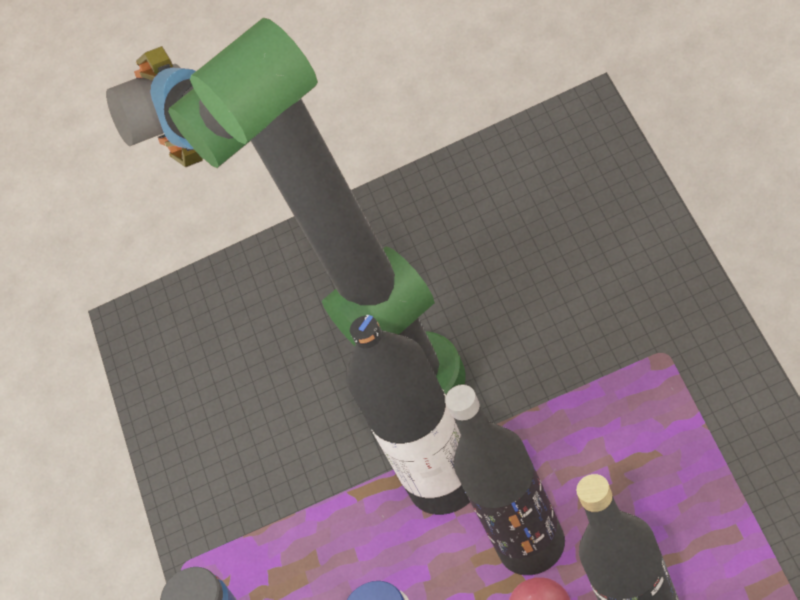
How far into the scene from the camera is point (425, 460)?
6.872 feet

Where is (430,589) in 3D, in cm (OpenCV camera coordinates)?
(3.4, 31.8, 213.4)

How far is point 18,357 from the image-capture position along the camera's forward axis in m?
3.67

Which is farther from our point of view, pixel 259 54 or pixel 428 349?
pixel 428 349

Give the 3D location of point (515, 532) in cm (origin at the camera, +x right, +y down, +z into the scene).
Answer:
(12.1, 24.3, 203.4)

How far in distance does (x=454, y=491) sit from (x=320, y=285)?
398mm

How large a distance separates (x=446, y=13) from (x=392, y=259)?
1.81 metres

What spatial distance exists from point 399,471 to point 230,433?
29.5 cm

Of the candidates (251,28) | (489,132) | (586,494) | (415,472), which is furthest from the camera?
(489,132)

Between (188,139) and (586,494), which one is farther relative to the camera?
(188,139)

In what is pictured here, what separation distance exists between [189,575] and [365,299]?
13.84 inches

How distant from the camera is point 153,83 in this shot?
231.5cm

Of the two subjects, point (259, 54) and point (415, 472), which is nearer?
point (259, 54)

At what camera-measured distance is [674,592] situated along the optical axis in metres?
1.95

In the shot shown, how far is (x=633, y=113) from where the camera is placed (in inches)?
141.06

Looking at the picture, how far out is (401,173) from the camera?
8.225 ft

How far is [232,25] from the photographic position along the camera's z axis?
4.04 metres

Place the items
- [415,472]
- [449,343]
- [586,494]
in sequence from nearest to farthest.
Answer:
[586,494], [415,472], [449,343]

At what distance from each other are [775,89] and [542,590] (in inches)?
68.23

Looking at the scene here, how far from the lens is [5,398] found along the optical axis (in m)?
3.62

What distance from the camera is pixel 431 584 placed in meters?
2.14

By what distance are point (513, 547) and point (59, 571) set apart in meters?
1.49

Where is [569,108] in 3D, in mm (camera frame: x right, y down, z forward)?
(217, -245, 2489)
